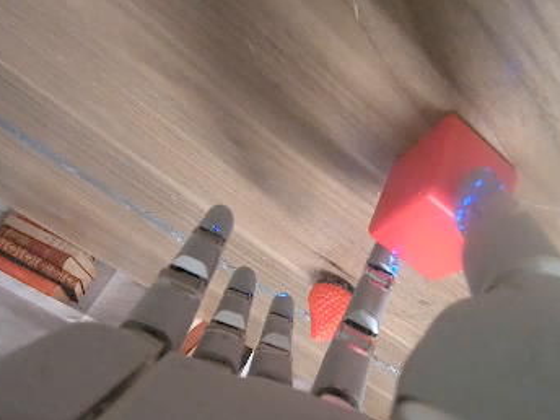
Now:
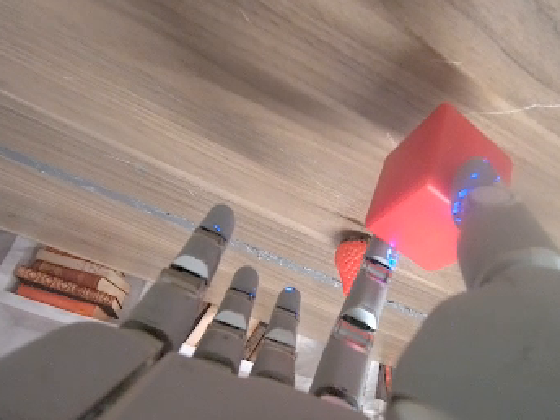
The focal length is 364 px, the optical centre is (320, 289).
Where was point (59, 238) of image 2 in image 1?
[32, 208]
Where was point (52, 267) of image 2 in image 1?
[19, 236]
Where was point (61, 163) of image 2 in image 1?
[42, 138]
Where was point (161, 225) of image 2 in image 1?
[139, 222]
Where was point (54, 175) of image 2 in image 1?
[34, 147]
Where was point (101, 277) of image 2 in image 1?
[69, 256]
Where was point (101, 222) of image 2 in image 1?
[77, 204]
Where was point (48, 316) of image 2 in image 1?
[3, 286]
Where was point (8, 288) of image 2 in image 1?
out of view
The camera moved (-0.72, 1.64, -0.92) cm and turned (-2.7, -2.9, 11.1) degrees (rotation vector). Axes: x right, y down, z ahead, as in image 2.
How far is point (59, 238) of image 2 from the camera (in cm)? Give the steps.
Match in image 1: (32, 208)
Lens distortion: small, but non-square pixels can throw off triangulation
Depth by eye ≈ 48.9 cm
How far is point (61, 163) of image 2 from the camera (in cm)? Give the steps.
Match in image 1: (42, 138)
Lens distortion: small, but non-square pixels can throw off triangulation
Depth by eye ≈ 31.6 cm
